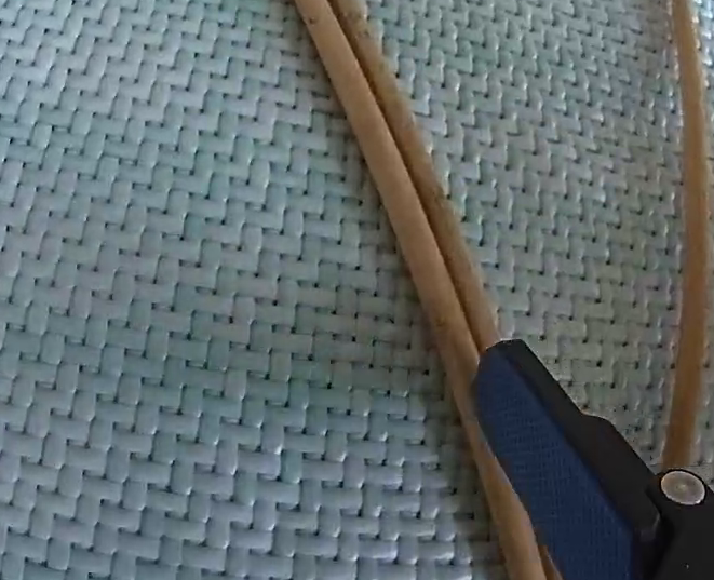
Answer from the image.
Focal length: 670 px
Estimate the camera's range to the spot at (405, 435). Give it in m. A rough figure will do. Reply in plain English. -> The z-distance from the camera to the spot at (405, 435) is 0.13 m.
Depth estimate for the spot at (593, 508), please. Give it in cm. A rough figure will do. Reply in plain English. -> Seen from the camera, the spot at (593, 508) lies at a depth of 8 cm.
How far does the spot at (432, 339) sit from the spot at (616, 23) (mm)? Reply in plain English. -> The estimated distance from the spot at (432, 339) to the spot at (616, 23) is 114 mm.
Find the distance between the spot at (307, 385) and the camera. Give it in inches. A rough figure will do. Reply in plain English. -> From where the picture was taken, the spot at (307, 385) is about 5 in away.
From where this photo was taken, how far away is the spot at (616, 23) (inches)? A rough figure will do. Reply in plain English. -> The spot at (616, 23) appears at a camera distance of 7 in.
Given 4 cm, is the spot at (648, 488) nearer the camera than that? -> No
